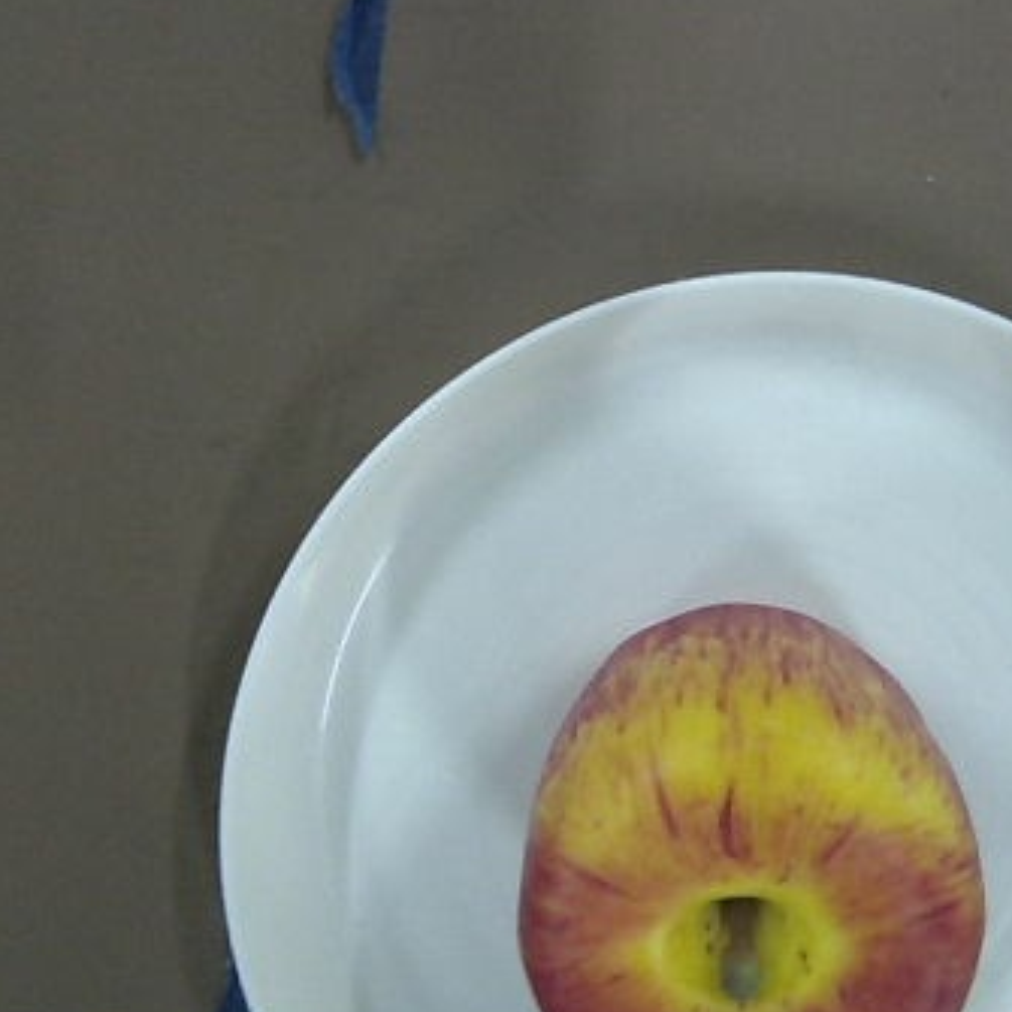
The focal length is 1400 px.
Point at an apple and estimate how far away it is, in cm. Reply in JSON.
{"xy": [750, 841], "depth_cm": 18.4}
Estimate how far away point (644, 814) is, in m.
0.185
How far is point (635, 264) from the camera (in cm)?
24.5
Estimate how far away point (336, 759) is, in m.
0.239
